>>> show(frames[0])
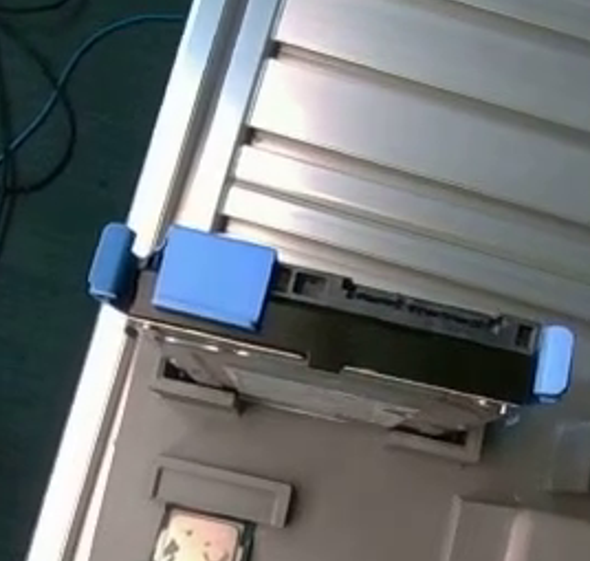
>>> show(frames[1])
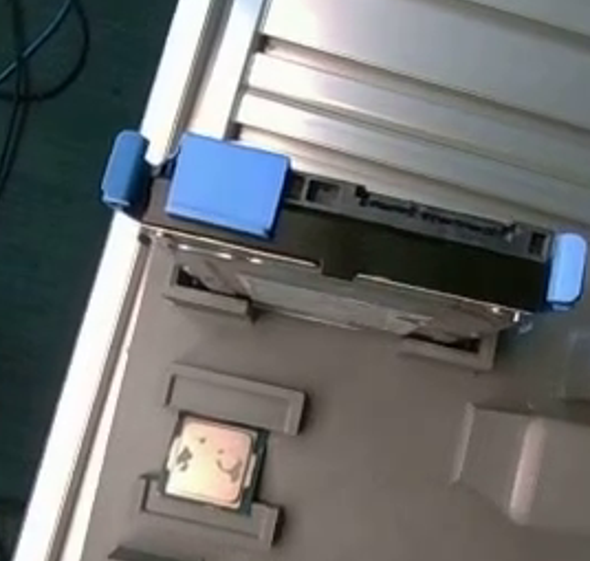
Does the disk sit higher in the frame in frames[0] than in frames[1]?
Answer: No
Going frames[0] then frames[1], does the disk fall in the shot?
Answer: No
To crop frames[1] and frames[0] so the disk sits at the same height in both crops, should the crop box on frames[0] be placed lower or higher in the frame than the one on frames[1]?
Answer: Lower
